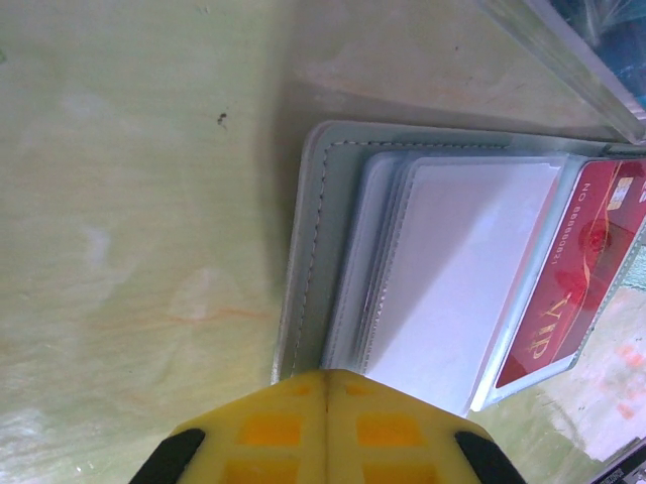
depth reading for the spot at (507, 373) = 14.4 cm
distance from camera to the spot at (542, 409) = 20.9 cm
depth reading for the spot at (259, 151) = 7.0 cm
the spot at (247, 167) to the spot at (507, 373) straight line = 12.5 cm
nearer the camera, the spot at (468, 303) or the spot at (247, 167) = the spot at (247, 167)
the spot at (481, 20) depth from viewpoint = 8.2 cm
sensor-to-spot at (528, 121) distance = 10.3 cm
